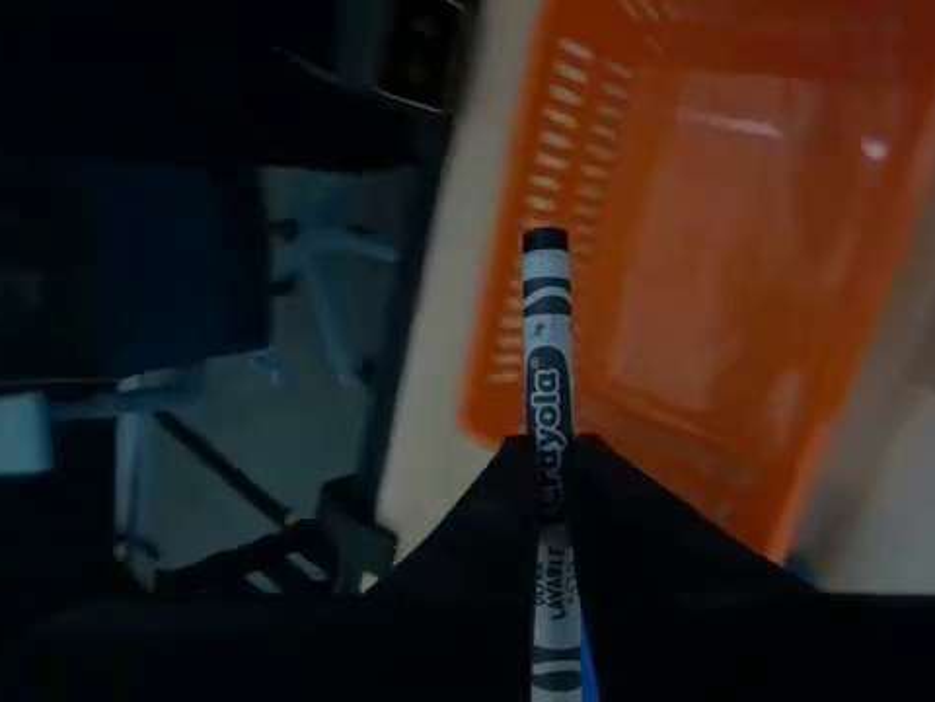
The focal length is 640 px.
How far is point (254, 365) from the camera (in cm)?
172.9
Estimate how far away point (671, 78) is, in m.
0.219
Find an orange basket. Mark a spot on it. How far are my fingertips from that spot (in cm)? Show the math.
Where the fingertips would meet: pixel (551, 462), depth ≈ 10.9 cm
Orange basket: pixel (735, 123), depth ≈ 20.9 cm
Ahead = object depth − fingertip depth = 20.9 − 10.9 = 10.0 cm
Right of the fingertips ≈ 7.1 cm
Down from the fingertips ≈ -9.5 cm
Distance = √(ahead² + right² + down²) = √(10.0² + 7.1² + (-9.5)²) = 15.5 cm
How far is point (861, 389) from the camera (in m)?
0.200
